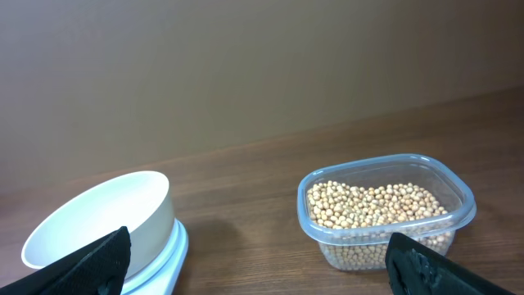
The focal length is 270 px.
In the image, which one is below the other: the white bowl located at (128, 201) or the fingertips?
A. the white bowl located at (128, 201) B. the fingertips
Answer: B
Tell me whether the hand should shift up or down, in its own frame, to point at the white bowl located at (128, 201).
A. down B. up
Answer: A
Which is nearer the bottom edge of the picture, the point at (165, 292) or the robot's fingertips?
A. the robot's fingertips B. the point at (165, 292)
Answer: B
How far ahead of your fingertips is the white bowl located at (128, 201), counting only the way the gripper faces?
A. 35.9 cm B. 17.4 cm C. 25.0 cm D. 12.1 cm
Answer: C
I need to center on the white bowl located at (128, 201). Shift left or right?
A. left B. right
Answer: A
